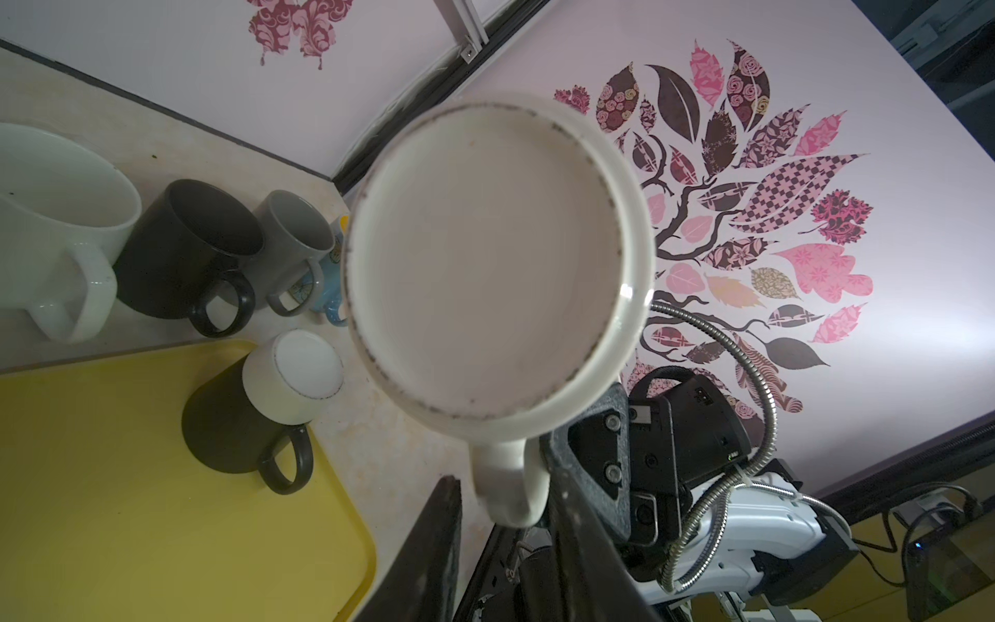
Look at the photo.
Viewed in portrait after a clockwise quarter-turn, does the yellow tray at (136, 534) lie toward the bottom or top?
=> Top
Should a stitched panorama frame go on the left or right edge to reveal more space on the side of the gripper opposite the mug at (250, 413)?
=> Right
If this photo were flipped left-to-right, on which side would the mug appear, left or right?
=> Right
